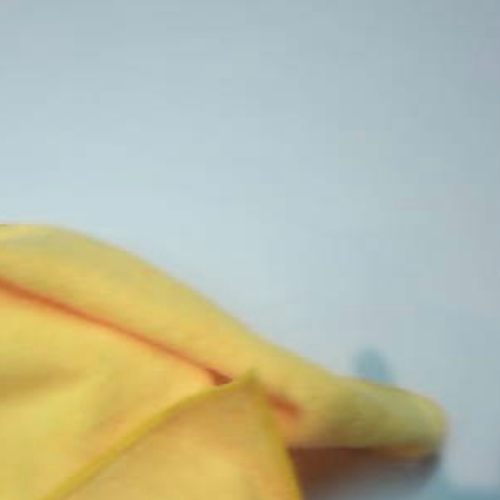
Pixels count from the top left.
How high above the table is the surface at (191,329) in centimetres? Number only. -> 5.3
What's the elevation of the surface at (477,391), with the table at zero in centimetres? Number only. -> 0.0
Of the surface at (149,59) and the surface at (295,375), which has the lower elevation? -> surface at (149,59)
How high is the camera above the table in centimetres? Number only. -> 28.5
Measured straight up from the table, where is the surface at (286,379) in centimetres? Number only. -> 5.4
